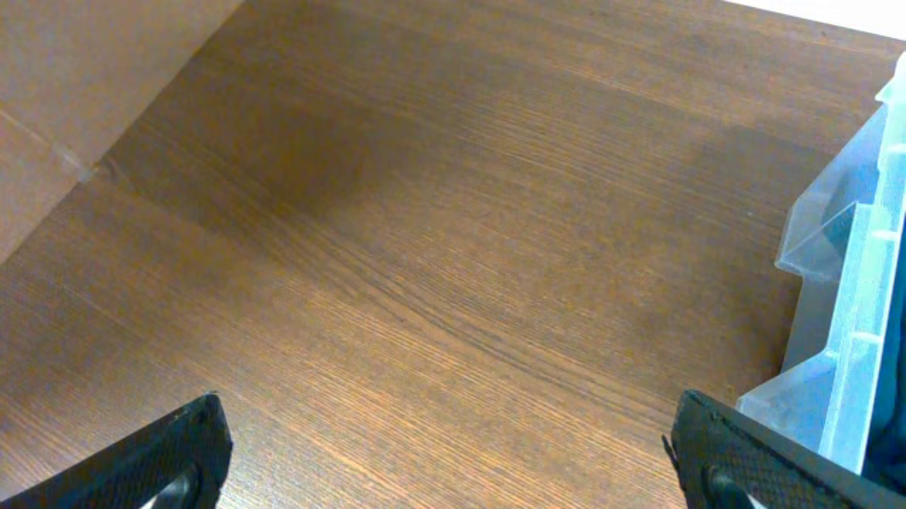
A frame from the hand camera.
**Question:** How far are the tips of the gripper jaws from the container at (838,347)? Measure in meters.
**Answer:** 0.190 metres.

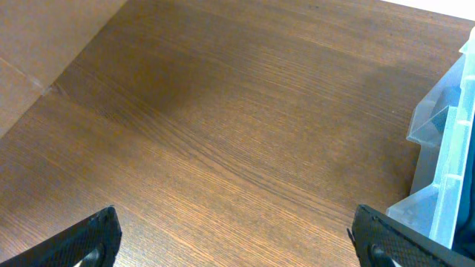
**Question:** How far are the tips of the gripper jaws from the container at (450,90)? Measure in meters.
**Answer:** 0.310 metres.

